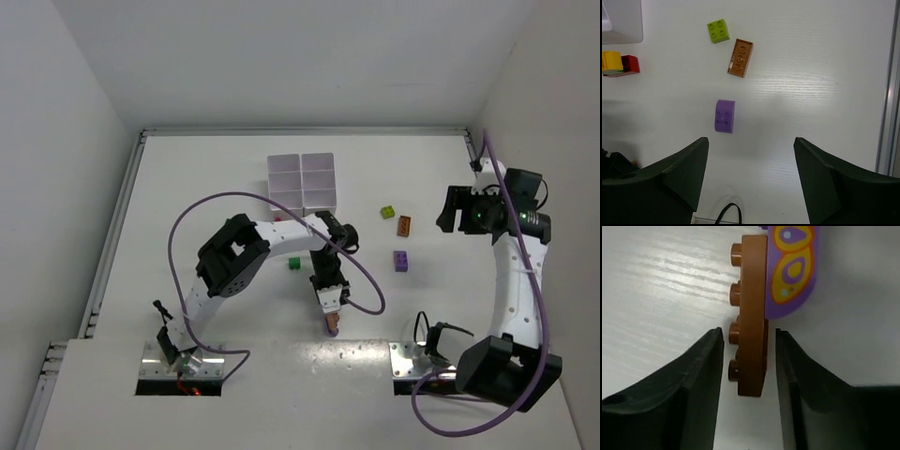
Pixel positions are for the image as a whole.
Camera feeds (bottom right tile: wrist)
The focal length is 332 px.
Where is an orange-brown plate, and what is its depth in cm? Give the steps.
Pixel: (751, 322)
Endpoints: (747, 396), (750, 234)
Size in the image = √((750 − 747)² + (396 − 234)²) = 162 px
Actual size ≈ 6.3 cm
Distance = focal length × actual size ÷ size in the image = 332 × 6.3 ÷ 162 = 12.9 cm
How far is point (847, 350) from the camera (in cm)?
15.6
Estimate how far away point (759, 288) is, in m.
0.124
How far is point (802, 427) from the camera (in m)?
0.062
